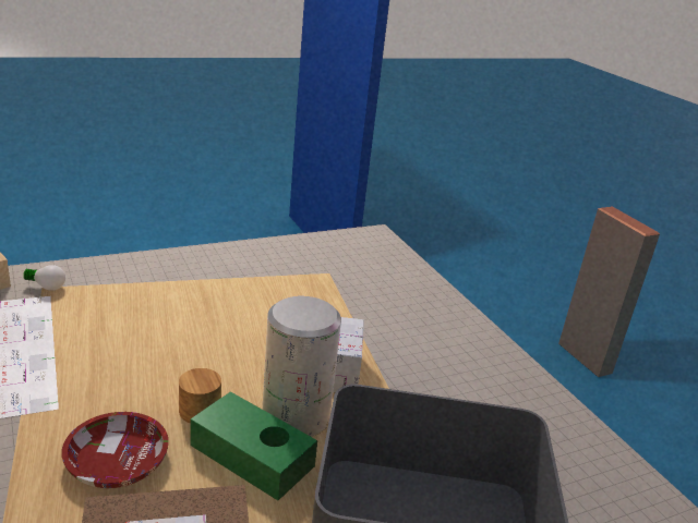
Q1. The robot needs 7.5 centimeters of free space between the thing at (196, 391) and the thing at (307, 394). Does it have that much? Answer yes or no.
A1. No.

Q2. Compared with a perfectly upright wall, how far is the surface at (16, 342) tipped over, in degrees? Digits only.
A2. 90

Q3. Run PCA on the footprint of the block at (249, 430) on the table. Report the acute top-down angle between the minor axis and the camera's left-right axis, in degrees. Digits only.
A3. 59

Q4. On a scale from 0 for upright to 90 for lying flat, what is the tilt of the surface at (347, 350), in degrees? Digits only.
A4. 88

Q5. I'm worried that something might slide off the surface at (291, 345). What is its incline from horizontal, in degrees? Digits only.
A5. 90

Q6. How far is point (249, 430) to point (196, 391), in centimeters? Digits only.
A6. 6.8

